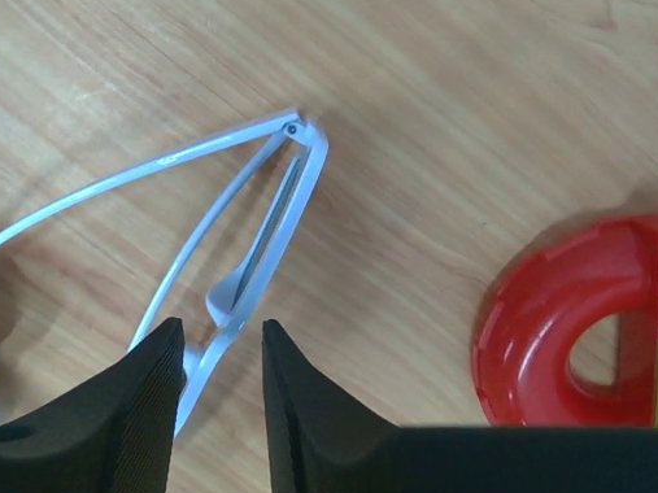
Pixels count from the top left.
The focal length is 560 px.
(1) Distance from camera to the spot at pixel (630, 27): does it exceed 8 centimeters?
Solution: yes
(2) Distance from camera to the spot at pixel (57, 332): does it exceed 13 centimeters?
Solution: yes
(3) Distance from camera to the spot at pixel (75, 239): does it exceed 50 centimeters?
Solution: no
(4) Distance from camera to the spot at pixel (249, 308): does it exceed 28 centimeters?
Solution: no
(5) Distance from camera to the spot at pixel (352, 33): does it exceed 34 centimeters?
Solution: no
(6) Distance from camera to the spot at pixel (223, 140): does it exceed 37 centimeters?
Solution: no
